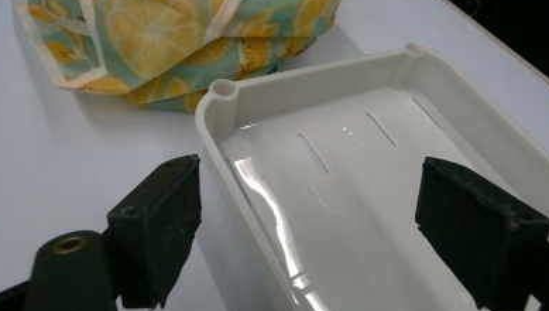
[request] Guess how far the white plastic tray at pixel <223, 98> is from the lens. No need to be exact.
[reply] 17 centimetres
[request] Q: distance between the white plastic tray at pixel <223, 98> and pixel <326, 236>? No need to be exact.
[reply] 10 centimetres
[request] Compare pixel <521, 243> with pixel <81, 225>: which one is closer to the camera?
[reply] pixel <521, 243>
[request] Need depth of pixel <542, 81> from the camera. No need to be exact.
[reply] 34 centimetres
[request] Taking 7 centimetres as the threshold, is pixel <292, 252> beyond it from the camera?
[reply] yes
